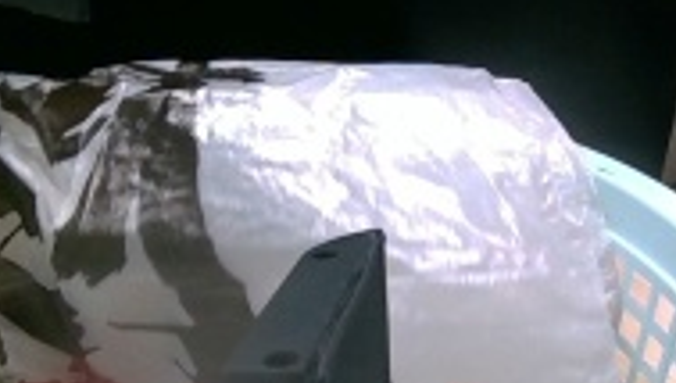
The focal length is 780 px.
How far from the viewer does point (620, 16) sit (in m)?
1.394

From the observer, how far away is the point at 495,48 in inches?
63.14

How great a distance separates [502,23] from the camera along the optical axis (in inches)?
62.30

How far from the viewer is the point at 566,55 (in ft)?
4.981
